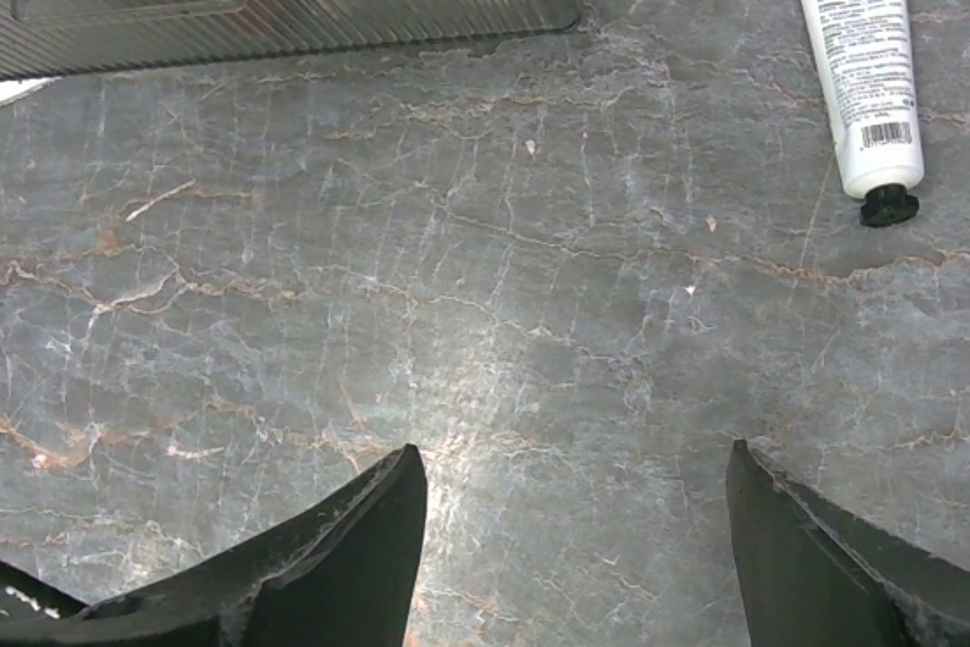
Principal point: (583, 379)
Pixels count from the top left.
how far away is the white tube from the gripper's fingertips in x, y and z? use cm and camera axes x right, y down, z forward, measuring from the fingertips.
Answer:
(9.6, -9.4, 8.6)
